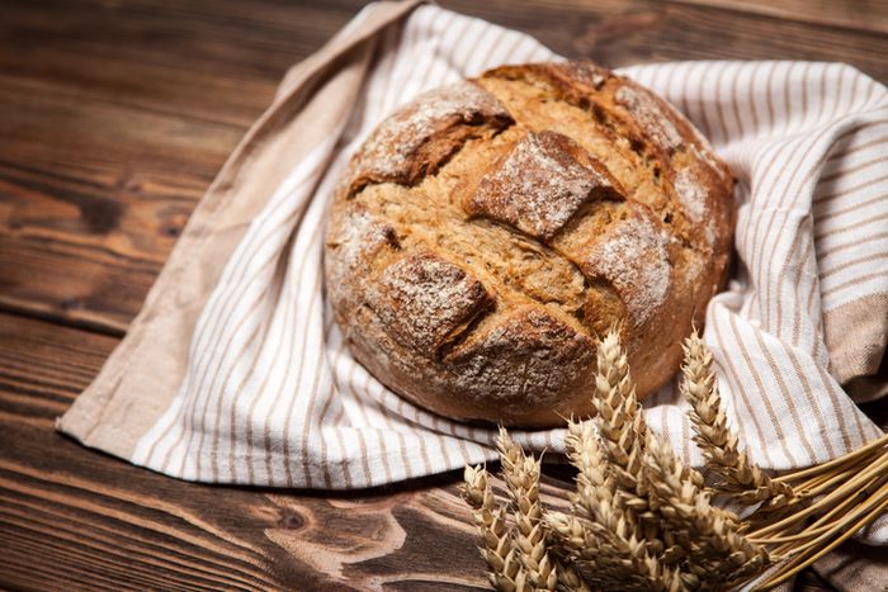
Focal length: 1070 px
Could you tell me how far apart the round bread loaf at <527, 241> and the dried wheat sprig at <722, 435> really are? Roughly is fine. Use a full sentence.
Answer:
Measured point to point, the round bread loaf at <527, 241> and the dried wheat sprig at <722, 435> are 14 cm apart.
Could you tell me how far apart the point at <119, 189> and the point at <622, 98> really are? Roughly is fine. Use a full sentence.
Answer:
Measured point to point, the point at <119, 189> and the point at <622, 98> are 34 cm apart.
Could you tell me how far apart the point at <855, 497> and the point at <689, 223> really are? Roughly is fine. Use a full sentence.
Answer:
Measured point to point, the point at <855, 497> and the point at <689, 223> are 16 cm apart.
Which is farther from the spot the photo was taken from, the dried wheat sprig at <722, 435> or the point at <622, 98>? Use a full sentence.
Answer:
Between the dried wheat sprig at <722, 435> and the point at <622, 98>, the more distant from the lens is the point at <622, 98>.
How far off is the point at <689, 223> from whoever took this picture? Roughly is fine. Use a full sentence.
Answer:
From the viewpoint of this photo, the point at <689, 223> is 55 cm away.
Say which is nearer to the lens: the round bread loaf at <527, 241> or the point at <119, 189>. Use a full sentence.
Answer:
Measured from the camera, the closer of the round bread loaf at <527, 241> and the point at <119, 189> is the round bread loaf at <527, 241>.
